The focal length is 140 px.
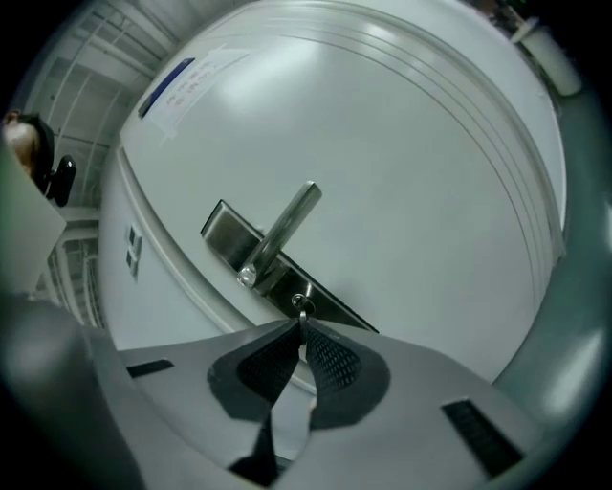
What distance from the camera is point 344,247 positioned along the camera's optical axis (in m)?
0.191

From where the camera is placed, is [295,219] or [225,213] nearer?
[295,219]

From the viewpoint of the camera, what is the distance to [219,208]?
0.671 feet

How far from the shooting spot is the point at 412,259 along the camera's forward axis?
0.597ft

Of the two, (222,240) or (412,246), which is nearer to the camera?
(412,246)

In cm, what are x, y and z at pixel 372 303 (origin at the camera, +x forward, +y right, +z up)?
(19.3, 9.6, -8.2)

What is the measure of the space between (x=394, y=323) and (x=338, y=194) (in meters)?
0.213

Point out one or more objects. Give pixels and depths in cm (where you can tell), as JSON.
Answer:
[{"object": "round keyhole", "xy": [301, 305], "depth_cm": 19.6}, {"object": "blue header band", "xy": [166, 88]}]

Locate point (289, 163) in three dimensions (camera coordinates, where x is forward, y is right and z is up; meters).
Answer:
(0.191, -0.025, 0.123)

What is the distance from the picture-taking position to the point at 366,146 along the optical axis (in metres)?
0.178

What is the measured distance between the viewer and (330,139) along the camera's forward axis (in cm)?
18.2

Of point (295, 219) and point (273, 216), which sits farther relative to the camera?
point (273, 216)

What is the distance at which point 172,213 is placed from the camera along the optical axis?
0.224 meters

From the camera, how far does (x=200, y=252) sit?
0.725ft

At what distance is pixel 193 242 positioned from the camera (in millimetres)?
221

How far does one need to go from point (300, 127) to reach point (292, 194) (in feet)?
0.365

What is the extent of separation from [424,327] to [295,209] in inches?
10.85

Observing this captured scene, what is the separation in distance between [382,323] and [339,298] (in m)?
0.082
